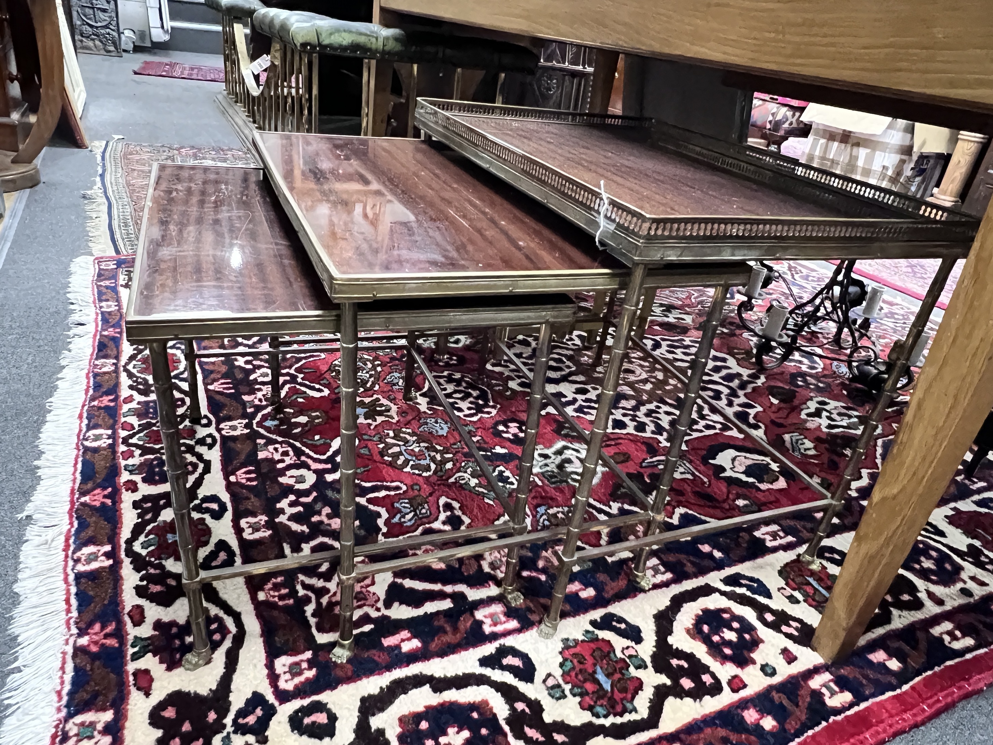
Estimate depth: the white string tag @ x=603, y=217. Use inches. 35.3
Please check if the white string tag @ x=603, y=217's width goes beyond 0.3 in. yes
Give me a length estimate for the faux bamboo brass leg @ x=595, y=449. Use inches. 17.3
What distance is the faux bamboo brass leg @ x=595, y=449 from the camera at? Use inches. 38.2
